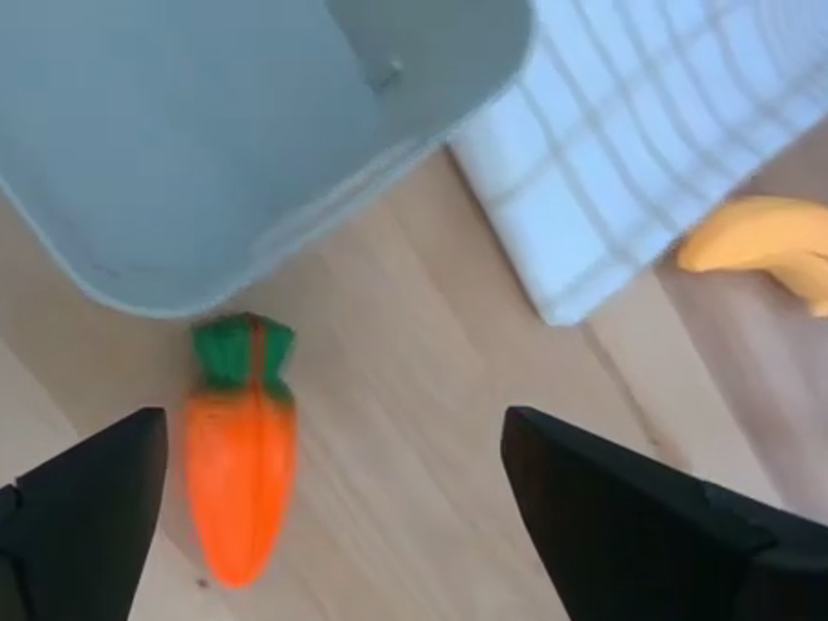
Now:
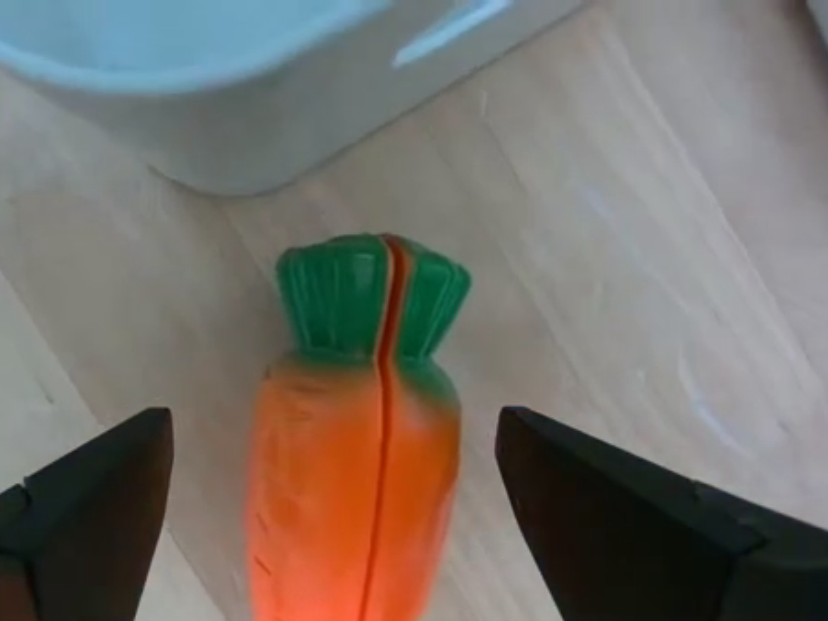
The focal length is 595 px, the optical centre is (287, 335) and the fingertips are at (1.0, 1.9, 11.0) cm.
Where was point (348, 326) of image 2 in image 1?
[233, 368]
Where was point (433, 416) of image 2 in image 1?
[282, 408]
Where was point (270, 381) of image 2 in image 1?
[193, 399]
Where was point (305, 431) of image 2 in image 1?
[216, 424]
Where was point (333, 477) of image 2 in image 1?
[233, 445]
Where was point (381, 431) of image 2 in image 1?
[257, 419]
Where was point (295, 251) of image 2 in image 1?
[200, 326]
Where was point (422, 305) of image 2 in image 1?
[273, 352]
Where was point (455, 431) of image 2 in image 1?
[294, 414]
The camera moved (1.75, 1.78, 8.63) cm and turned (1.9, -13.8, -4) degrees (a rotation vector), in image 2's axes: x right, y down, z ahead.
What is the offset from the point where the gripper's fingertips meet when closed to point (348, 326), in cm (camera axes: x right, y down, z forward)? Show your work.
Same point in image 1: (233, 368)
Lens distortion: small
Without the rotation = (233, 368) rotated by (-1.9, 13.8, 4) degrees = (374, 389)
Shift in y = 389 - 326 = 63 px
Pixels from centre = 389 - 335 = 54 px
Depth = (focal length * move down - pixels from centre * move ahead) / shift = (595 * 1.78 - 54 * 8.63) / 63 = (1059.1 - 466.02) / 63 = 593.08 / 63 = 9.4 cm
Right of the camera = (x - centre x) * depth / focal length = (348 - 287) * 9.4 / 595 = 1.0 cm
Down from the camera = (y - centre y) * depth / focal length = (326 - 335) * 9.4 / 595 = -0.1 cm
From the fingertips = (right, down, depth) - fingertips = (1.0, -0.1, 9.4) - (1.0, 1.9, 11.0) = (0.0, -2.0, -1.6) cm
Between the fingers? no
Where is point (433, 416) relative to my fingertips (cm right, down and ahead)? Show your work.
Same point in image 1: (282, 408)
Lens distortion: small
Without the rotation = (282, 408) rotated by (-1.9, 13.8, 4) degrees = (422, 435)
Shift in y = 435 - 416 = 19 px
Pixels from centre = 435 - 335 = 100 px
Depth = (focal length * move down - pixels from centre * move ahead) / shift = (595 * 1.78 - 100 * 8.63) / 19 = (1059.1 - 863) / 19 = 196.1 / 19 = 10.3 cm
Right of the camera = (x - centre x) * depth / focal length = (433 - 287) * 10.3 / 595 = 2.5 cm
Down from the camera = (y - centre y) * depth / focal length = (416 - 335) * 10.3 / 595 = 1.4 cm
From the fingertips = (right, down, depth) - fingertips = (2.5, 1.4, 10.3) - (1.0, 1.9, 11.0) = (1.5, -0.5, -0.7) cm
Between the fingers? yes
